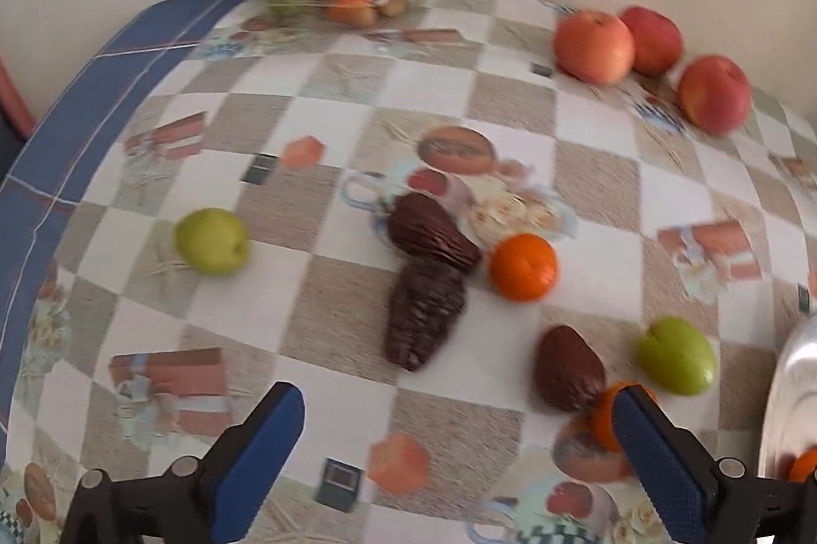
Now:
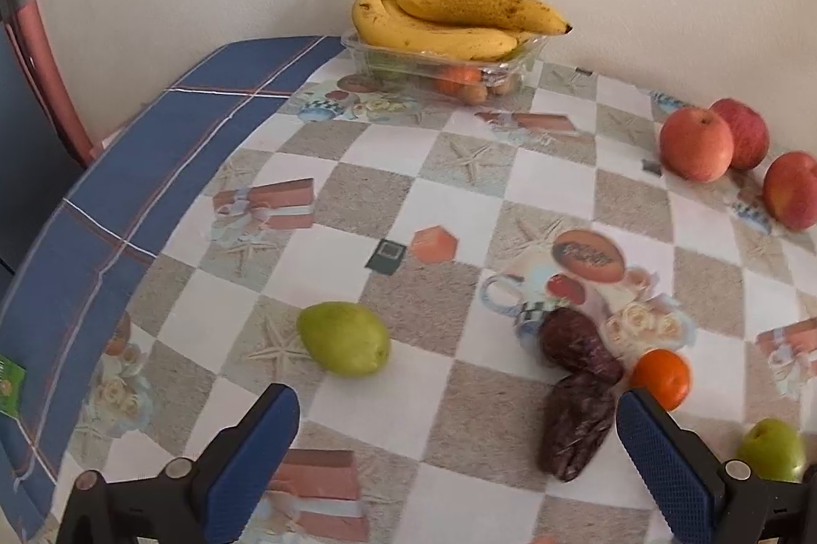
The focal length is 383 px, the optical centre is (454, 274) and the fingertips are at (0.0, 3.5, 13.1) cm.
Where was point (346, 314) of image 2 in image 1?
[205, 215]
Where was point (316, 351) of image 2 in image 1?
[185, 255]
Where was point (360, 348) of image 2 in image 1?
[215, 244]
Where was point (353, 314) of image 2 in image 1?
[211, 214]
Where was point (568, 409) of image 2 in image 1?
[406, 291]
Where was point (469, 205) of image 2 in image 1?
[339, 113]
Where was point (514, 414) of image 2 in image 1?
[366, 304]
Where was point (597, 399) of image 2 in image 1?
[434, 279]
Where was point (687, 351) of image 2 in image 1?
[566, 243]
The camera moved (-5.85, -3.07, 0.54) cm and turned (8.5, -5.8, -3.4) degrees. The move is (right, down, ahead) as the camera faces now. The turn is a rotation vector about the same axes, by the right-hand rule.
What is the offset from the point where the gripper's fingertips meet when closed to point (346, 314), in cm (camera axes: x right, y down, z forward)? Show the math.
In image 1: (205, 215)
Lens distortion: too large to triangulate
Depth by eye ≈ 17.9 cm
Right of the camera ≈ -5.2 cm
Down from the camera ≈ 1.9 cm
From the fingertips = (right, down, depth) - fingertips = (-5.2, 1.9, 17.9) - (0.0, 3.5, 13.1) = (-5.2, -1.6, 4.8) cm
Between the fingers? no
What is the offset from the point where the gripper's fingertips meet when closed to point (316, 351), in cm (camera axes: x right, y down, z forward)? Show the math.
In image 1: (185, 255)
Lens distortion: too large to triangulate
Depth by eye ≈ 17.6 cm
Right of the camera ≈ -6.7 cm
Down from the camera ≈ 3.8 cm
From the fingertips = (right, down, depth) - fingertips = (-6.7, 3.8, 17.6) - (0.0, 3.5, 13.1) = (-6.7, 0.3, 4.5) cm
Between the fingers? no
